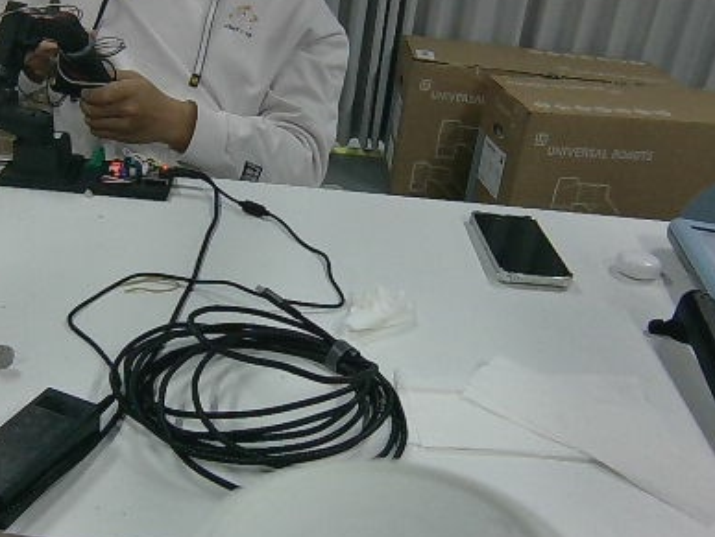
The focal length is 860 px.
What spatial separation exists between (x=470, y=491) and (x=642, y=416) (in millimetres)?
632

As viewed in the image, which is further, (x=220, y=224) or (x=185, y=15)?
(x=185, y=15)

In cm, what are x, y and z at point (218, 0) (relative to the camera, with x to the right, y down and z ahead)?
(-20.8, -40.1, 128.2)

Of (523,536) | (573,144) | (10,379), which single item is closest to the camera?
(523,536)

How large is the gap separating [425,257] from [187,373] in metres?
0.339

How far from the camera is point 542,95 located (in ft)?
8.443

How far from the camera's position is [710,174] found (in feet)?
8.500

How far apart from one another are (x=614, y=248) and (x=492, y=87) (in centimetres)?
178.7

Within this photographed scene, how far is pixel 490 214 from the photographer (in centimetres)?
103.3

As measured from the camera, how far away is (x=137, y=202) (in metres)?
0.963

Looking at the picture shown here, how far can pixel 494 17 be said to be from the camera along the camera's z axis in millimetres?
3165

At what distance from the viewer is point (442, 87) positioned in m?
2.806

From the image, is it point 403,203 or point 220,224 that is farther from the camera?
point 403,203

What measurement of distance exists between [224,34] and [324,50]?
0.535ft

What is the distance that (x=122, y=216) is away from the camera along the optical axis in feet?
3.034

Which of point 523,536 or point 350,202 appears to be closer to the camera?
point 523,536

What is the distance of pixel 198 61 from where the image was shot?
1256mm

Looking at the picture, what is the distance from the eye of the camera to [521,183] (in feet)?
8.227

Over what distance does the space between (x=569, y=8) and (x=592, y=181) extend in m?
0.938

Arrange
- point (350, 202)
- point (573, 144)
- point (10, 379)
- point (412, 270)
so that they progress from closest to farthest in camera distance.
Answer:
point (10, 379) < point (412, 270) < point (350, 202) < point (573, 144)

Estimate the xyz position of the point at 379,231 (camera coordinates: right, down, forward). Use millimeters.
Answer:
(24, -42, 975)

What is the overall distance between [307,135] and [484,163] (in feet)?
4.891

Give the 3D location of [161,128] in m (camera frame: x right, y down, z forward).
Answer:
(-0.263, -0.189, 1.143)
